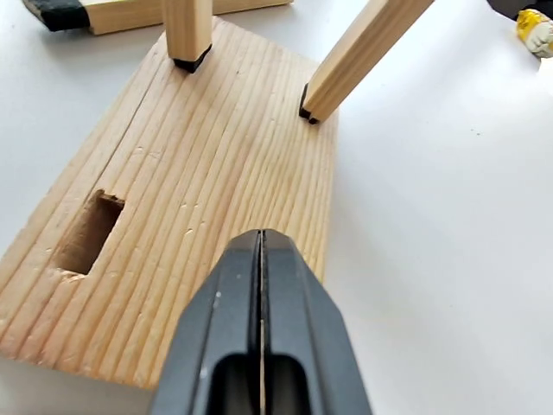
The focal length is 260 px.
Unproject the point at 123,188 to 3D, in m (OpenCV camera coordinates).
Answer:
(-0.062, -0.015, 0.114)

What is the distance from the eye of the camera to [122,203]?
11.3 cm

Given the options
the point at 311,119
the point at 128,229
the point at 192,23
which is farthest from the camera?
the point at 311,119

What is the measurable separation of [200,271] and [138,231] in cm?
3.0

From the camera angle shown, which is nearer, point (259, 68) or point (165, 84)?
point (165, 84)

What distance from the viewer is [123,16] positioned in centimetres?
18.9

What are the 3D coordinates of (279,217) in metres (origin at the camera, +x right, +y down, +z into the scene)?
(0.006, -0.003, 0.134)

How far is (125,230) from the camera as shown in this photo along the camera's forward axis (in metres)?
0.11

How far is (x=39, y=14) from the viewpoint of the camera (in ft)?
0.52

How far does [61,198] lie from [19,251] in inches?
0.94

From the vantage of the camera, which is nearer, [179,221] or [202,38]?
[179,221]

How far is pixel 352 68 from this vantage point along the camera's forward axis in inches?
5.51

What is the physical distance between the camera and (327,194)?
15.1cm

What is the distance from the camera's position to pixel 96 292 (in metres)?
0.09

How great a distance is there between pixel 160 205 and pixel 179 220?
11mm

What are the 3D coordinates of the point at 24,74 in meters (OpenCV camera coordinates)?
(-0.149, -0.090, 0.157)

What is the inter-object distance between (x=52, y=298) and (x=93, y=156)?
2.40 inches

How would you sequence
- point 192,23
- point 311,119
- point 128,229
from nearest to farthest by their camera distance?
1. point 128,229
2. point 192,23
3. point 311,119

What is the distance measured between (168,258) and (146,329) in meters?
0.03

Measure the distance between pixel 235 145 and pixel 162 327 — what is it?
0.10 meters

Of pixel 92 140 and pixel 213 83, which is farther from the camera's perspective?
pixel 213 83

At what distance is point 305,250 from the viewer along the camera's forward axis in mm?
131

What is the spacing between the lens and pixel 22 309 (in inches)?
3.39
